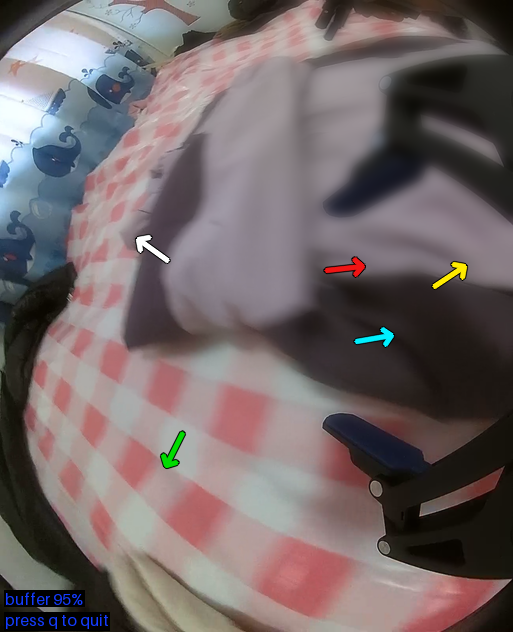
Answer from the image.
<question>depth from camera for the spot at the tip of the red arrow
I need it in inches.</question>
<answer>5.4</answer>
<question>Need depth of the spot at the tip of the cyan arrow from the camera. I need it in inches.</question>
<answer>4.9</answer>
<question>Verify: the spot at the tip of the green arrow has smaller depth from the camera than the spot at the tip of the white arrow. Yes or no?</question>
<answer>yes</answer>
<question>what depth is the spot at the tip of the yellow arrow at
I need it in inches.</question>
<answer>3.9</answer>
